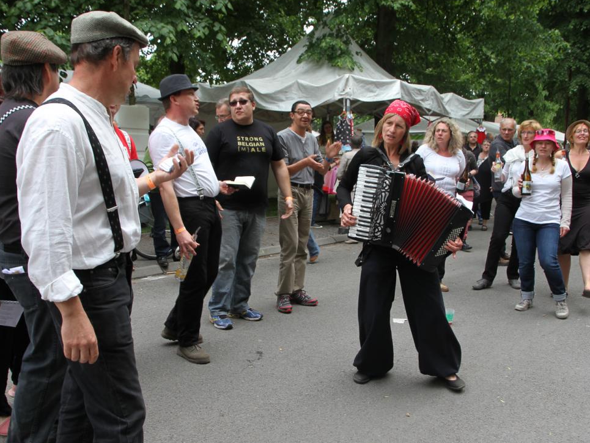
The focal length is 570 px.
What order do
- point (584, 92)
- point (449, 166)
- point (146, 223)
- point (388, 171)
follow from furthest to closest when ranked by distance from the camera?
point (584, 92) → point (146, 223) → point (449, 166) → point (388, 171)

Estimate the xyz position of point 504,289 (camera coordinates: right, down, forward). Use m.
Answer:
(2.49, 0.80, 6.69)

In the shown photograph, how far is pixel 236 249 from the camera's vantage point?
193 inches

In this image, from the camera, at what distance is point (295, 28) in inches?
609

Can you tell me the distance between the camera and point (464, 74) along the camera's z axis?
22.0 m

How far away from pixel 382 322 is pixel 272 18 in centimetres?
1291

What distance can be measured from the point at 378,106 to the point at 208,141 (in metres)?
8.35

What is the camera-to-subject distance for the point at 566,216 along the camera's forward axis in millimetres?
5663

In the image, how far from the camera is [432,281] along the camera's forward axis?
371cm

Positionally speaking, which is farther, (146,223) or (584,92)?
(584,92)

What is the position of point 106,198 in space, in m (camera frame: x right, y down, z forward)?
(-0.64, -0.08, 1.95)

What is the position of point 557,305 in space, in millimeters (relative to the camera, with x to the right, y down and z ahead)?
(2609, 834, 5582)

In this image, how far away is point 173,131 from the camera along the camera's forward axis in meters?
4.16

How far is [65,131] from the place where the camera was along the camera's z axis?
181 centimetres

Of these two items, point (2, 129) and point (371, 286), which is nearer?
point (2, 129)

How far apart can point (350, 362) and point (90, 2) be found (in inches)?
326

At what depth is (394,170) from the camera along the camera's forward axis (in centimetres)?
371

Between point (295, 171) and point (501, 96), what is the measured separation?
1963cm

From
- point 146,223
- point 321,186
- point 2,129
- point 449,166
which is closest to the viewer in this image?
point 2,129

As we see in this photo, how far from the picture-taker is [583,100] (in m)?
23.6

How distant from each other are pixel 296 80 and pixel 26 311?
9525 millimetres

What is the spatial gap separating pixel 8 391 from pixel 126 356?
2.10 metres

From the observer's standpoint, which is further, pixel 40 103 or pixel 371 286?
pixel 371 286
